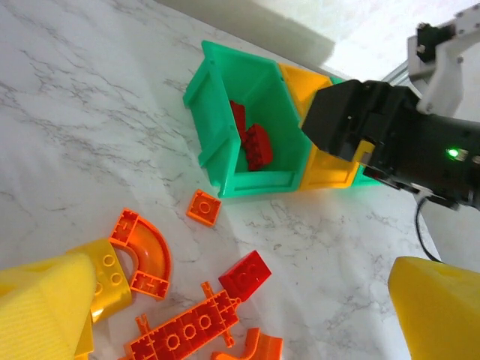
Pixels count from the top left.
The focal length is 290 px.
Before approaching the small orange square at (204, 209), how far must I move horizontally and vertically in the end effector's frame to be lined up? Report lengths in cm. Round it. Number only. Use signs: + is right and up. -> -4, -12
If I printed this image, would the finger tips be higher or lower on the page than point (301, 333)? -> higher
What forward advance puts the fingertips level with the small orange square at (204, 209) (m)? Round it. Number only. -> 0.20
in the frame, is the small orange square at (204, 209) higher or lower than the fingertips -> higher
